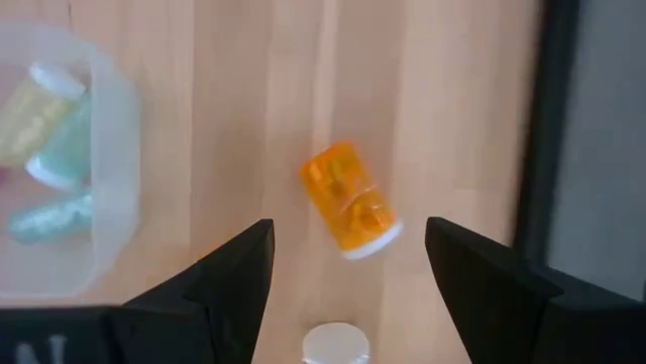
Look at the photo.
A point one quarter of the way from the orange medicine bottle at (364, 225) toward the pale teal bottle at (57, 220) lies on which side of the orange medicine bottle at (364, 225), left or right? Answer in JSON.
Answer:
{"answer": "left"}
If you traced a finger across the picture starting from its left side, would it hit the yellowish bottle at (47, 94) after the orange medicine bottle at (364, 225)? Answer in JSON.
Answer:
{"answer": "no"}
